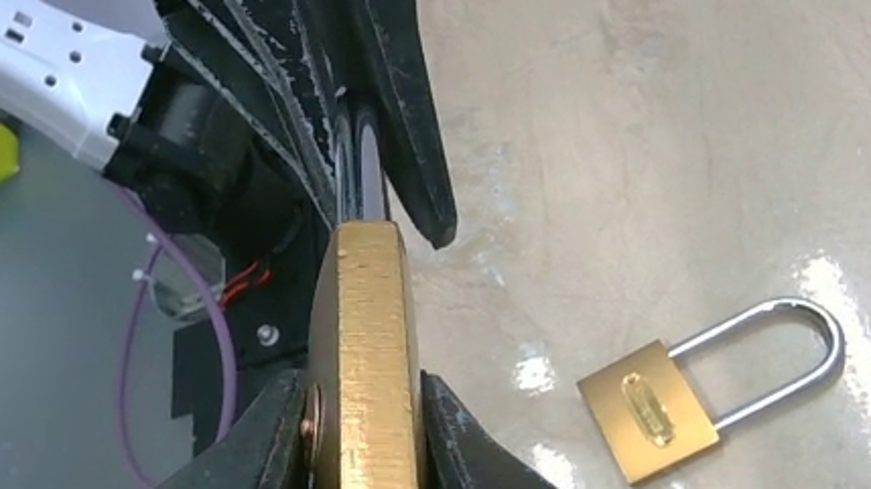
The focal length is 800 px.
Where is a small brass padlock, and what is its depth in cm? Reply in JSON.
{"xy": [644, 402], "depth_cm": 36.8}
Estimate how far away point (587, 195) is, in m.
0.449
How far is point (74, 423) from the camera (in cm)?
56.0
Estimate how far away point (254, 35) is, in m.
0.135
